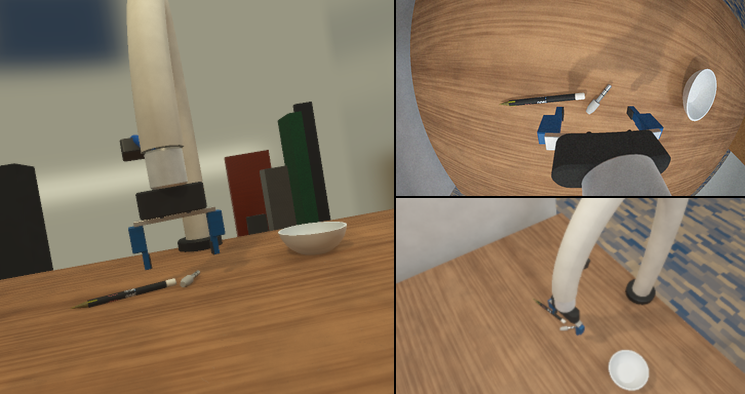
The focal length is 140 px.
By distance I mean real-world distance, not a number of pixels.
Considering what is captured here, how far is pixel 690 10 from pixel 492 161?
19.37 inches

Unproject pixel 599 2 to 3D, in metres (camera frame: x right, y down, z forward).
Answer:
(0.038, -0.124, 0.142)

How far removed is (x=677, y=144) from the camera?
0.230m

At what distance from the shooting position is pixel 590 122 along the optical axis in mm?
204

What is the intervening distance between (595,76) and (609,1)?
0.106 metres

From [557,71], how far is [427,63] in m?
0.286

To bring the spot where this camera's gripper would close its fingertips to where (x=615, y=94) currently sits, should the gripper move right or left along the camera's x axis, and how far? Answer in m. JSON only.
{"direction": "right", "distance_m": 0.033}

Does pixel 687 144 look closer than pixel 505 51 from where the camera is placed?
No

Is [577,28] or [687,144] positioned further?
[687,144]

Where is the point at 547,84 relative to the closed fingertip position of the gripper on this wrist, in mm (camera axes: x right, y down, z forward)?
(-64, -34, 20)

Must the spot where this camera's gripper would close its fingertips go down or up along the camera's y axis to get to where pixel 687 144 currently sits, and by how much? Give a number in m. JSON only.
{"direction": "down", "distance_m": 0.103}

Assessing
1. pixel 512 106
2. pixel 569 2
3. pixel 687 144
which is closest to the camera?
pixel 569 2

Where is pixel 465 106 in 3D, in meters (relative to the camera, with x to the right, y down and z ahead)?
(-0.192, 0.015, 0.196)

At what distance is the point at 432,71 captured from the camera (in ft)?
0.556

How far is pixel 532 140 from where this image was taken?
21.8cm

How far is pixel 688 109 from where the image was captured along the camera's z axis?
0.184 meters

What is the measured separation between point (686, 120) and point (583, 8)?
28.4 cm

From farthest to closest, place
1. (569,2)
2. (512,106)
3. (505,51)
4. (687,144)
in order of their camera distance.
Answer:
(687,144) > (512,106) > (505,51) > (569,2)

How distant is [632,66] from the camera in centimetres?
17.3

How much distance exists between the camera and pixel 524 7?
14.4cm

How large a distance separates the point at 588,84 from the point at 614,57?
0.050 meters

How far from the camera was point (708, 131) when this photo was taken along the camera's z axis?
22.5 cm

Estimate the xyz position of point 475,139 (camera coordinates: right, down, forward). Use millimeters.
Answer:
(-197, 86, 223)

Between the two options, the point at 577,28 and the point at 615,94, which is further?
the point at 615,94

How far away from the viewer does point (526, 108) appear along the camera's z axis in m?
0.196

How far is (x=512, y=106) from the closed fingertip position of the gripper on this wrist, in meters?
0.126

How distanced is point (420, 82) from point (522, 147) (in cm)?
30.2
